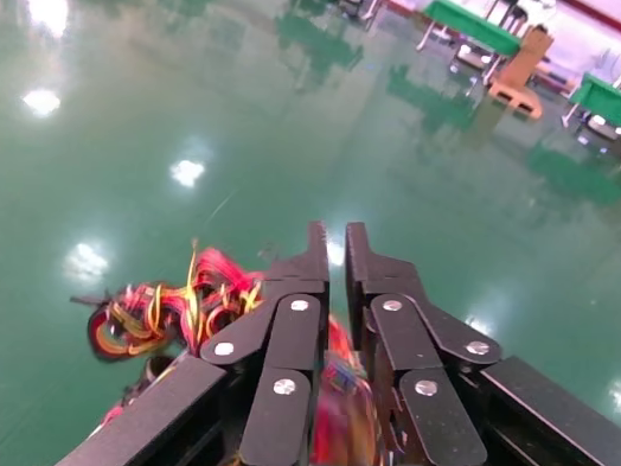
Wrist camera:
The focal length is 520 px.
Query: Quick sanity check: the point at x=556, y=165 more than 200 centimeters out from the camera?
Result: Yes.
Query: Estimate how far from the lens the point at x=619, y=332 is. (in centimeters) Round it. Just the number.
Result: 255
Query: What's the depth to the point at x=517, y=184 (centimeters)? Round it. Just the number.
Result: 354
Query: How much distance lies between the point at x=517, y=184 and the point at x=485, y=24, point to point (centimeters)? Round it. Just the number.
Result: 269
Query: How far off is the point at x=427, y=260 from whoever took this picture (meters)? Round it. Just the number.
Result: 2.38
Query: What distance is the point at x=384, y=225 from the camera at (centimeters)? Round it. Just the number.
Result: 244
